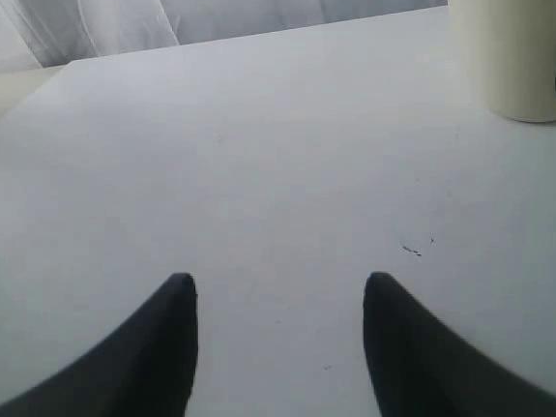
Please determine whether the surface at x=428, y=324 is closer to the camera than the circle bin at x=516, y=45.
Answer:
Yes
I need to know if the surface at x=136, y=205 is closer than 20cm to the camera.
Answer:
No
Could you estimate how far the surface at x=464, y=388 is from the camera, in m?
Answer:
0.072
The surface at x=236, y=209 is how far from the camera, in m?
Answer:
0.397
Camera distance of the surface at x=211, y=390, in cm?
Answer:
27.3
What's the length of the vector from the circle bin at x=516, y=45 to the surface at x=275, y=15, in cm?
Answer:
47.5
